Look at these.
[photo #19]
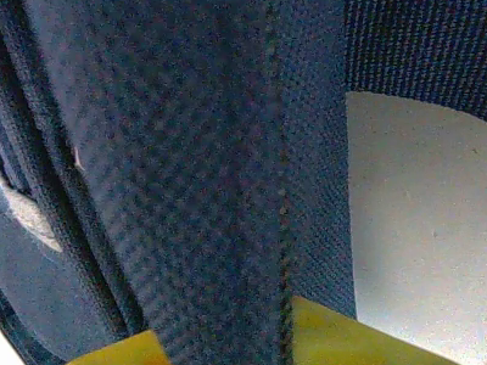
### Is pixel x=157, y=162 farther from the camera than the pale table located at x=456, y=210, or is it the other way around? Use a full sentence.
Checking pixel x=157, y=162 against the pale table located at x=456, y=210, the farther from the camera turns out to be the pale table located at x=456, y=210.

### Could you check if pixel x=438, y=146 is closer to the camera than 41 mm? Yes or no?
No

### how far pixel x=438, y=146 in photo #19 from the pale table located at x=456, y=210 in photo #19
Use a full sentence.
The segment joining pixel x=438, y=146 in photo #19 and the pale table located at x=456, y=210 in photo #19 has a length of 16 mm.

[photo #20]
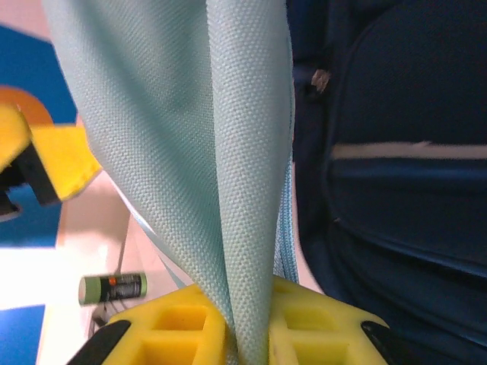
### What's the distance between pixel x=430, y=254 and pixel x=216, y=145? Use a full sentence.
Taking depth into account, pixel x=430, y=254 and pixel x=216, y=145 are 123 mm apart.

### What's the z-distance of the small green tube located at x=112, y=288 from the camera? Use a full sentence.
Looking through the camera, the small green tube located at x=112, y=288 is about 525 mm away.

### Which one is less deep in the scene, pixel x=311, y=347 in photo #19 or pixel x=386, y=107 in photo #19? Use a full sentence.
From the camera's viewpoint, the closer of pixel x=311, y=347 in photo #19 and pixel x=386, y=107 in photo #19 is pixel x=311, y=347 in photo #19.

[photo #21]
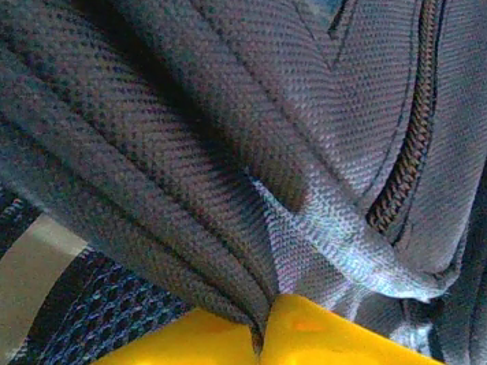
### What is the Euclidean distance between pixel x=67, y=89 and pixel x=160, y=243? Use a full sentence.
Going straight from pixel x=67, y=89 to pixel x=160, y=243 covers 26 mm.

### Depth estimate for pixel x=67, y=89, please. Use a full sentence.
Pixel x=67, y=89 sits 66 mm from the camera.

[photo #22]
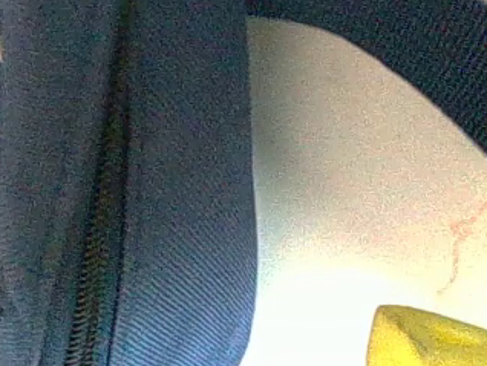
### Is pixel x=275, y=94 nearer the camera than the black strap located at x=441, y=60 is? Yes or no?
No

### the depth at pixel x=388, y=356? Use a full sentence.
The distance between the lens and pixel x=388, y=356 is 94 mm.

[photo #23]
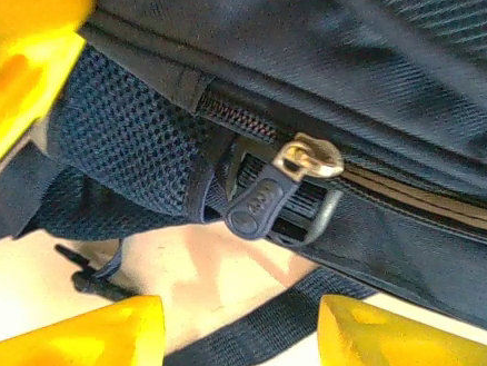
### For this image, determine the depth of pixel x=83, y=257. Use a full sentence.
Pixel x=83, y=257 has a depth from the camera of 259 mm.

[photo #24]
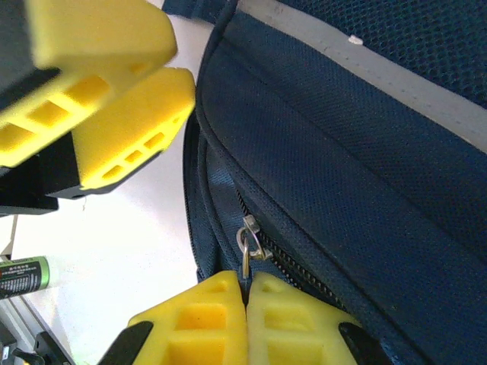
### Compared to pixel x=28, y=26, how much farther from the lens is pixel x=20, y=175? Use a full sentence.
Pixel x=20, y=175 is more remote from the camera than pixel x=28, y=26 by 50 mm.

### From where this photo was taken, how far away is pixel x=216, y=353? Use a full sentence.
Pixel x=216, y=353 appears at a camera distance of 59 mm.

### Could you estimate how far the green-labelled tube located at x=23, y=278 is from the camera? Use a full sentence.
The estimated depth of the green-labelled tube located at x=23, y=278 from the camera is 407 mm.

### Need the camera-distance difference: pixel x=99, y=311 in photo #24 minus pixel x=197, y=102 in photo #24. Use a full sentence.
From the viewpoint, pixel x=99, y=311 in photo #24 is farther than pixel x=197, y=102 in photo #24 by approximately 227 mm.

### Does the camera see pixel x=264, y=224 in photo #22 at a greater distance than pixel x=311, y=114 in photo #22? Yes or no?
Yes

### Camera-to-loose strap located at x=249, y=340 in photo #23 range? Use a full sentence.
The distance from the camera to the loose strap located at x=249, y=340 in photo #23 comes out to 227 mm.

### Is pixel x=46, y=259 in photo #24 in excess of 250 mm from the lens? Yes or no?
Yes

